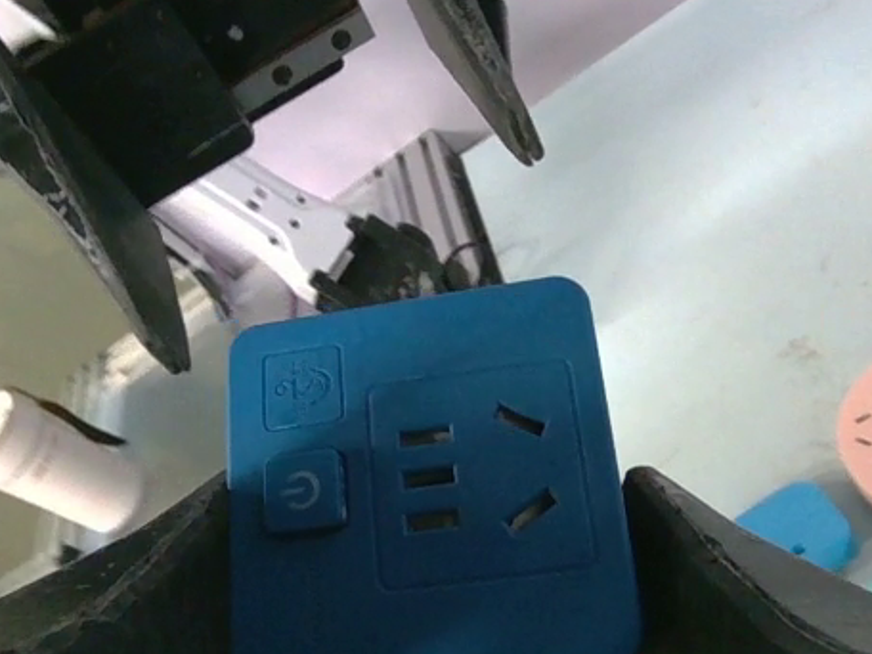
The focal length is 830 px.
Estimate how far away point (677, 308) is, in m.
0.573
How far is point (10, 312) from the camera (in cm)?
169.0
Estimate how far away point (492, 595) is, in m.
0.112
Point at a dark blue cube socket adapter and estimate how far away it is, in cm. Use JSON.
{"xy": [435, 565], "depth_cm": 11.5}
